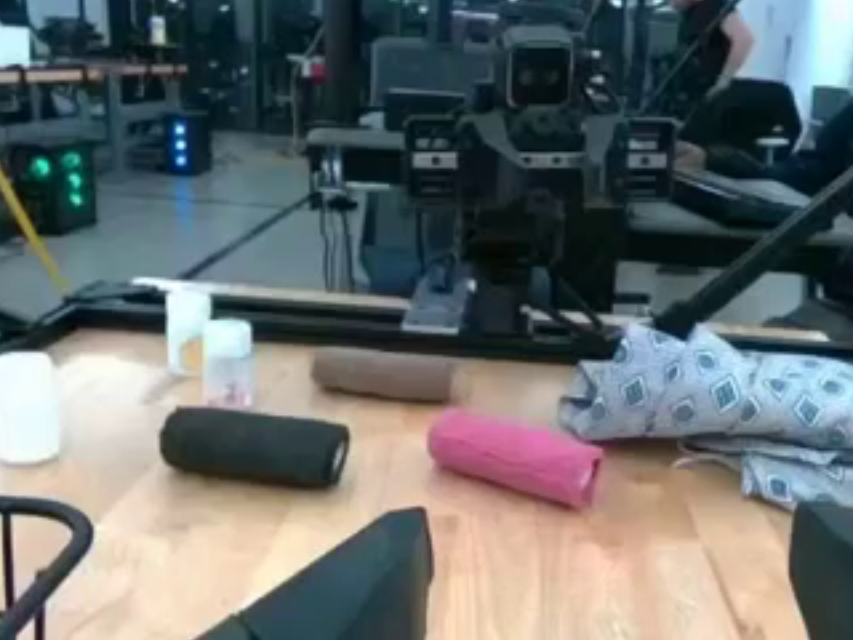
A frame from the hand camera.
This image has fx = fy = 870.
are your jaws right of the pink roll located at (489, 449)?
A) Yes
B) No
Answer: A
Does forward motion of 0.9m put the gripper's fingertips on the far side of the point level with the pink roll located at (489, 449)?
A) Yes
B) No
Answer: A
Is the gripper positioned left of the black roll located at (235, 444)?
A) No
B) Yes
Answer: A
